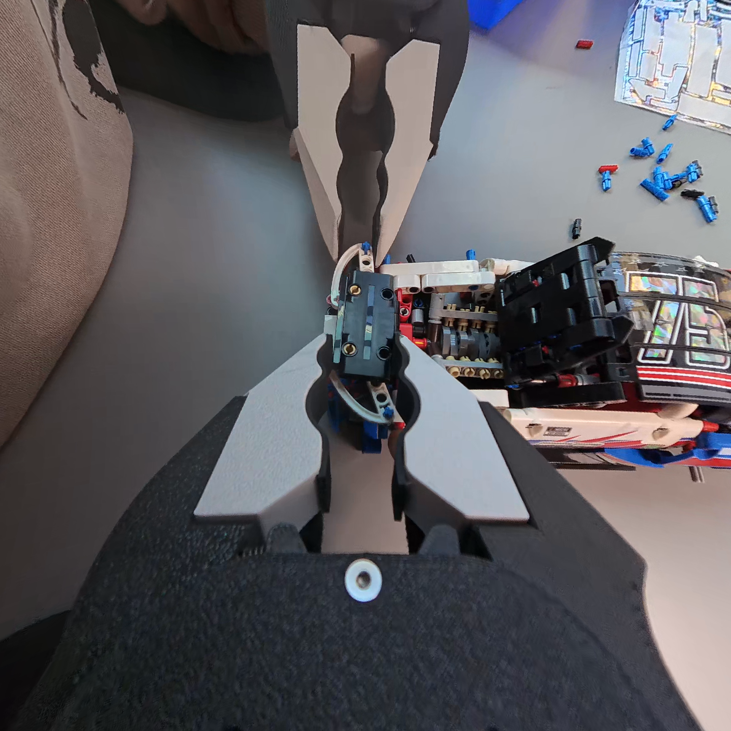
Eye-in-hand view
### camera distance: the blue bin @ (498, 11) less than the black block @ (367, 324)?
no

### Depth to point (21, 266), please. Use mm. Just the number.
147

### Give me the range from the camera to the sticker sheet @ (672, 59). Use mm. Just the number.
299

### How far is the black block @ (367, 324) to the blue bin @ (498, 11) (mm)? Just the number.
362

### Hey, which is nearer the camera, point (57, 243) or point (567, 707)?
point (567, 707)

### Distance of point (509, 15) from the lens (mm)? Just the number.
315

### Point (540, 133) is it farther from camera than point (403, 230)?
yes

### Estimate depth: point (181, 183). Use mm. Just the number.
218

